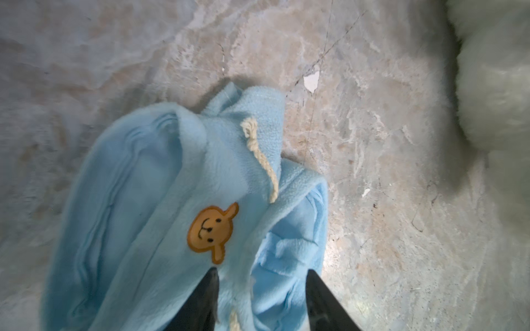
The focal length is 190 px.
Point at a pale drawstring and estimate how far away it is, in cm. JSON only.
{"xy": [249, 124], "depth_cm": 12.2}
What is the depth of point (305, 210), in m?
0.142
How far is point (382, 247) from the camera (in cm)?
18.6
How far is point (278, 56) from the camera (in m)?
0.162
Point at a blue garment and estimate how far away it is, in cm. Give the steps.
Pixel: (172, 162)
Edges: (66, 207), (327, 207)
Apparent size = 327 - 66 = 261 px
Physical size ≈ 17.4 cm
Distance = focal length * physical size / apparent size = 190 * 17.4 / 261 = 12.7 cm
